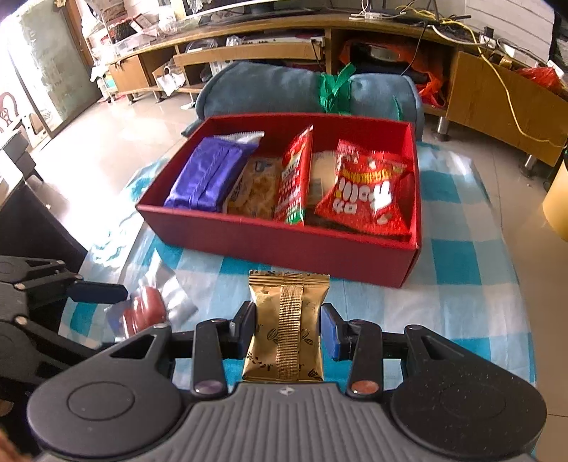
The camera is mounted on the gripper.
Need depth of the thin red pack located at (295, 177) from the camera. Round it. 0.26 m
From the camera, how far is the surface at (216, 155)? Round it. 0.27 m
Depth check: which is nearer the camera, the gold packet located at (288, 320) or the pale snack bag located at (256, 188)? The gold packet
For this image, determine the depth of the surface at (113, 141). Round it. 1.22 m
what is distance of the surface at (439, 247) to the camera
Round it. 0.25 m
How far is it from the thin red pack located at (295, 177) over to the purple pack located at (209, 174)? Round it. 0.09 m
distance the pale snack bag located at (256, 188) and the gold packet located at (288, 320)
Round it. 0.19 m
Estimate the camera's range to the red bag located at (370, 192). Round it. 0.22 m
